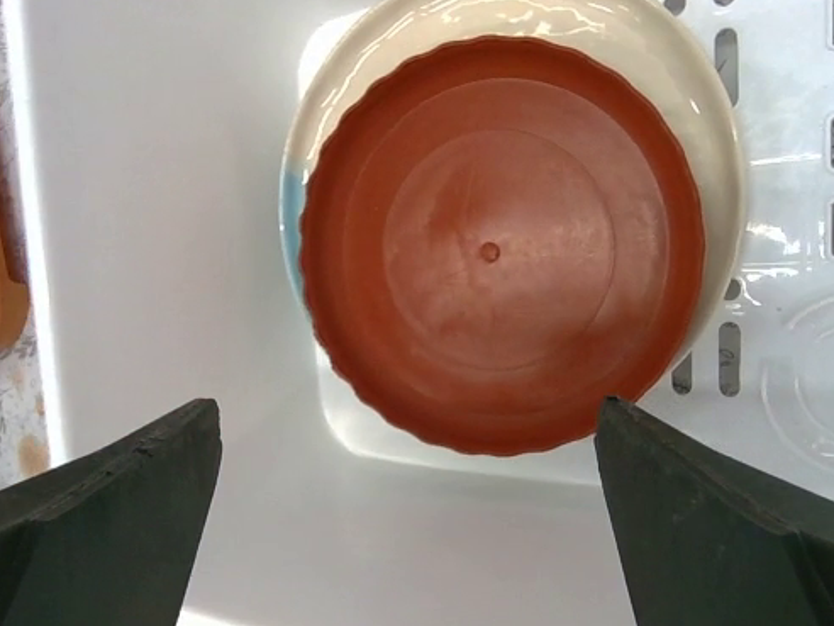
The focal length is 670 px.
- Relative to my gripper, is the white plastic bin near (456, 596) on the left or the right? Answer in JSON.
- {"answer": "right"}
